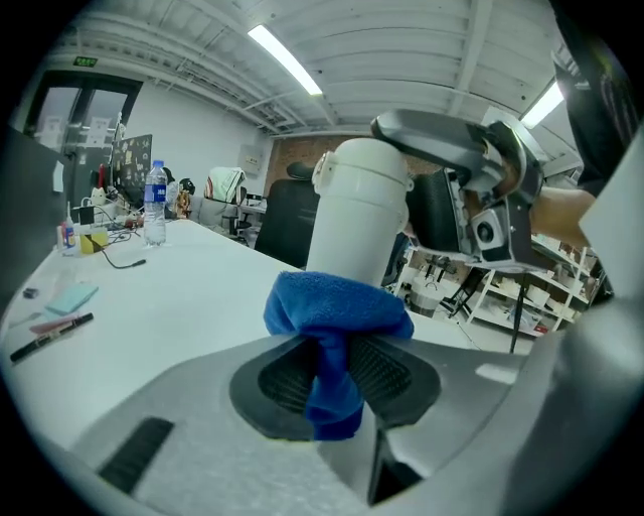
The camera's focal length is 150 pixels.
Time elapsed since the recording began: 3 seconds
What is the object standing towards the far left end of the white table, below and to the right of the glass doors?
It is a clear plastic bottle with a blue label.
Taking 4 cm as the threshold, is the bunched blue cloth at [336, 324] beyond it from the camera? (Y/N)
Y
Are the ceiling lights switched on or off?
They are switched on.
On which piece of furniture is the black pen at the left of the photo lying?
The black pen is lying on the white table.
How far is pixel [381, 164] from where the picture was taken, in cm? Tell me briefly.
Pixel [381, 164] sits 8.3 cm from the camera.
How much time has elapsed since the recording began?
3 seconds.
